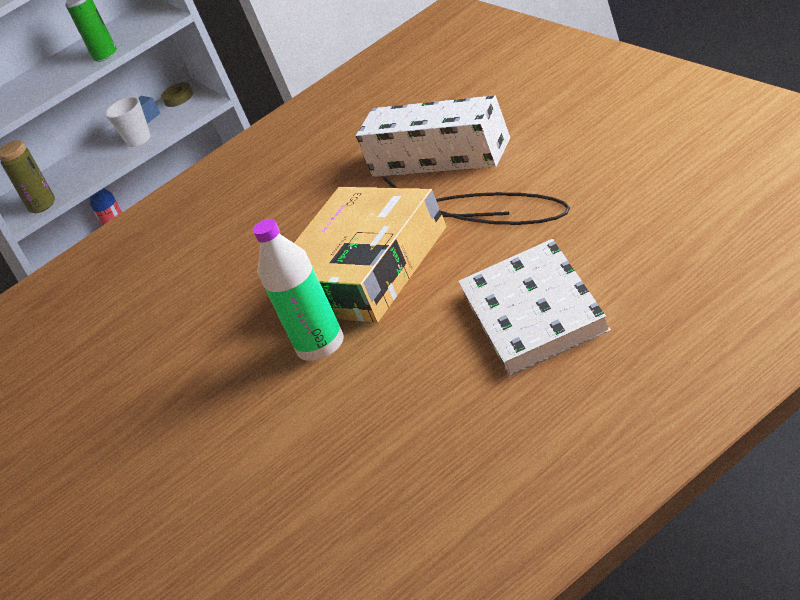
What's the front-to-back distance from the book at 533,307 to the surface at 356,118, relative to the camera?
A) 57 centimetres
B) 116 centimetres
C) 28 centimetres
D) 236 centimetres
A
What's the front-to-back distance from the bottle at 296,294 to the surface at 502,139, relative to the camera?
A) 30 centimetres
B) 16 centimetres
A
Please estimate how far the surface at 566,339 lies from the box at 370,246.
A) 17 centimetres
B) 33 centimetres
B
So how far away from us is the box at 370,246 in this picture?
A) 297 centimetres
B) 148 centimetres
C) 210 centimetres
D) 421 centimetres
C
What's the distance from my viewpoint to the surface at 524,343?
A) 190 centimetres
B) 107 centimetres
A
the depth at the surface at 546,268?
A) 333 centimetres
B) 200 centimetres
B
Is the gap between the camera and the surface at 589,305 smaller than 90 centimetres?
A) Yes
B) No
B
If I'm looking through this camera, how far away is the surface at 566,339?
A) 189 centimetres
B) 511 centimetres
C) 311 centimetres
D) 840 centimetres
A
